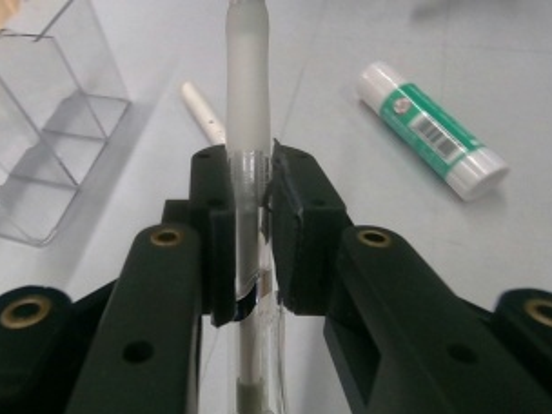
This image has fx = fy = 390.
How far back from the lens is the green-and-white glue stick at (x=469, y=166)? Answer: Approx. 19.1 centimetres
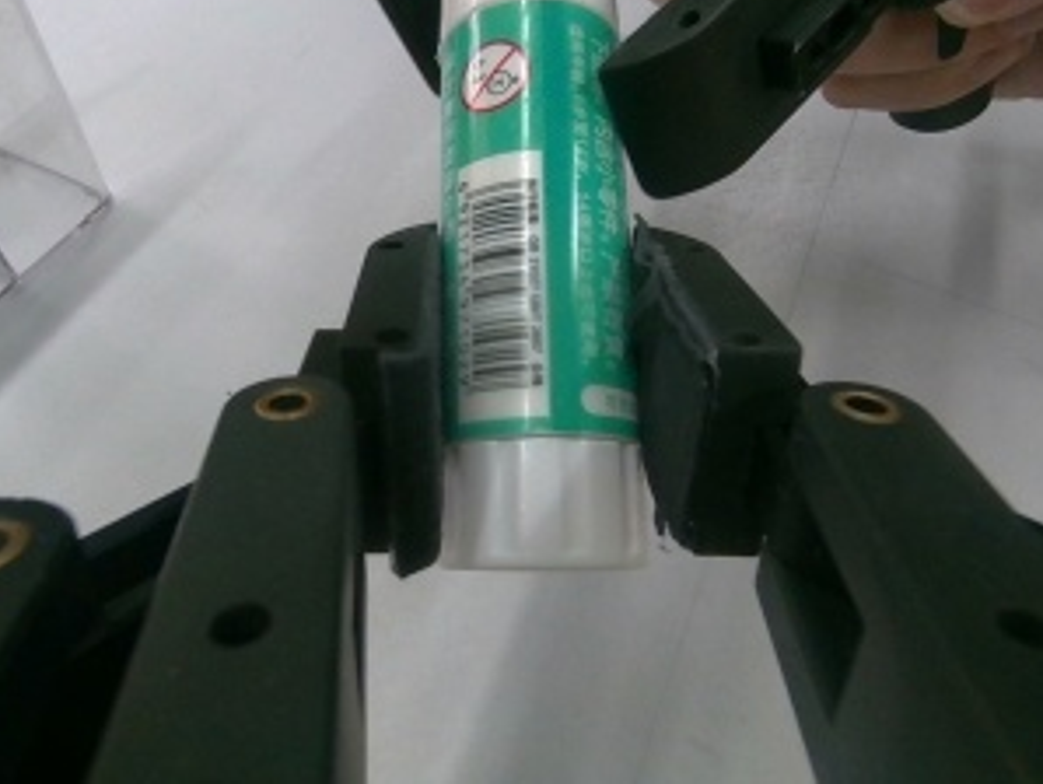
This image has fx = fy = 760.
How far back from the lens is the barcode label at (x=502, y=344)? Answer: Approx. 9.7 centimetres
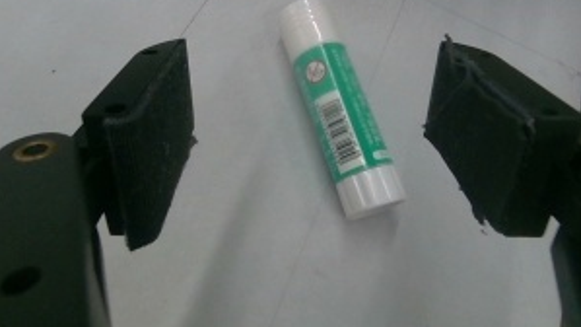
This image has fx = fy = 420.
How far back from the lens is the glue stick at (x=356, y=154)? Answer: Approx. 16.0 centimetres
